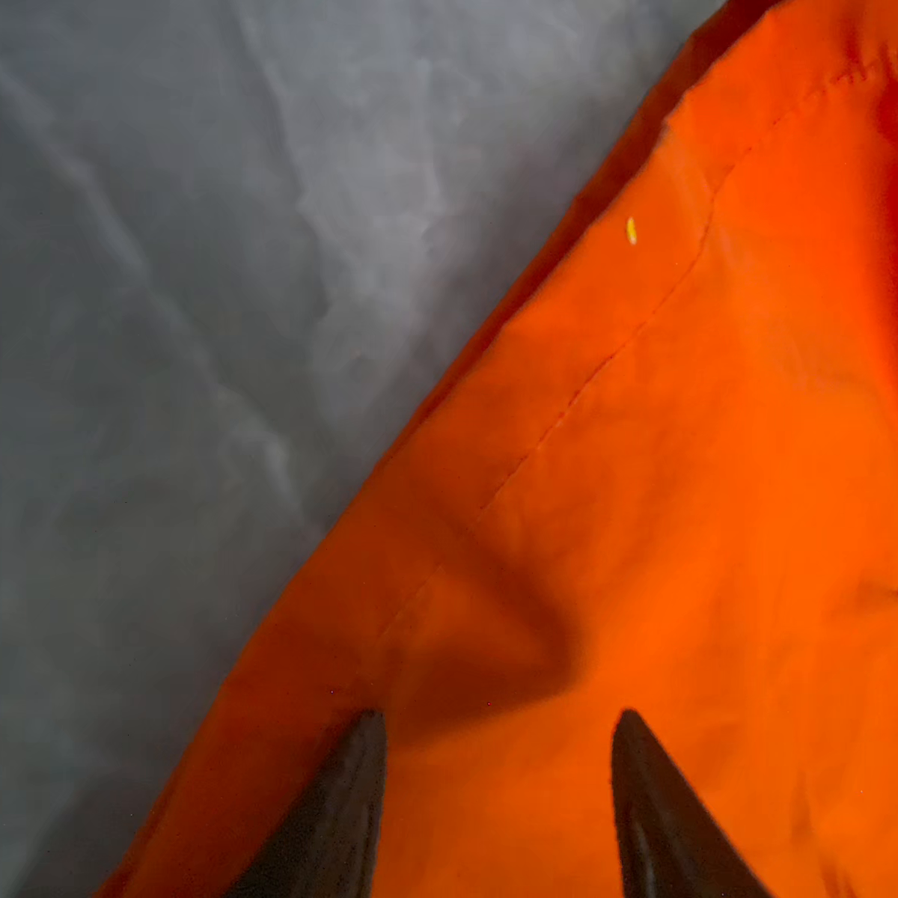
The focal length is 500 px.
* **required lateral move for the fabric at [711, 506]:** Right.
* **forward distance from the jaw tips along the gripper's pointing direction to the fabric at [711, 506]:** 42 mm.
